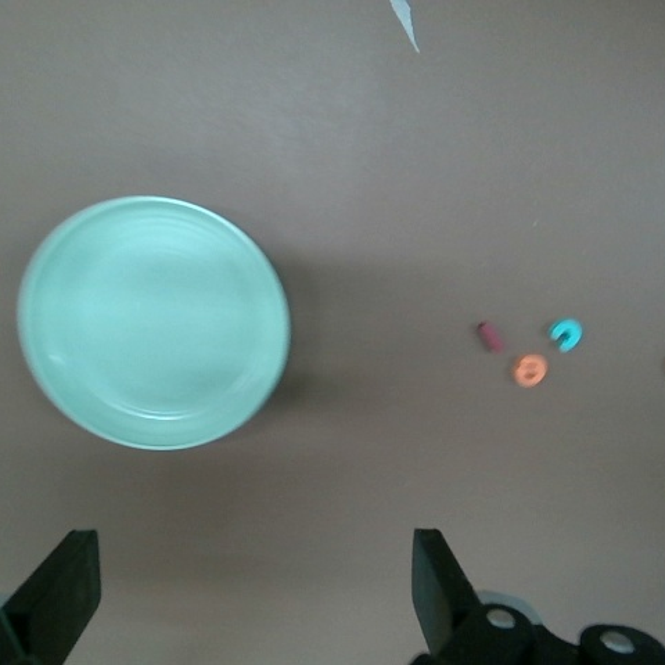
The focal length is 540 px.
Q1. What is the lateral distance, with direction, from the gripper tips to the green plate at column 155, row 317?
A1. left: 96 millimetres

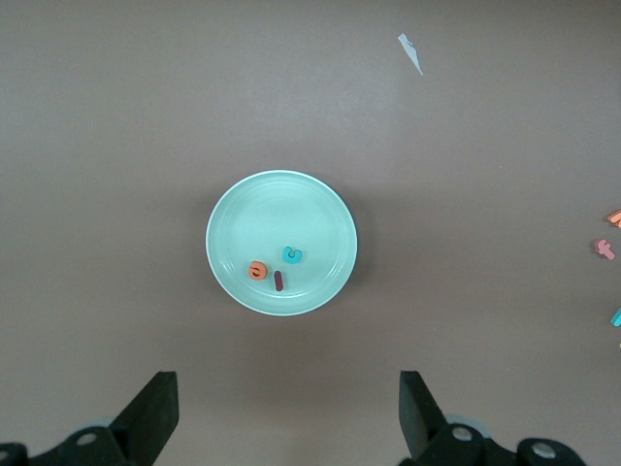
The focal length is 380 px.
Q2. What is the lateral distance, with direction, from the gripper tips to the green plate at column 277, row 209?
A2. left: 39 millimetres

